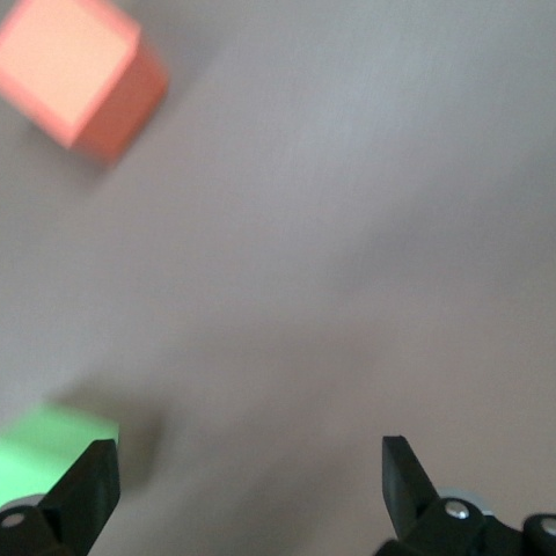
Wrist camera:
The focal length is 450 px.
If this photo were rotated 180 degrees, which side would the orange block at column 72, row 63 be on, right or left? Right.
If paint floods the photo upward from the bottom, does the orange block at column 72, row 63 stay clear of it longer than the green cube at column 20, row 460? Yes.
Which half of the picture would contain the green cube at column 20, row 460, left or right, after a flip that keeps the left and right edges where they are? Left.
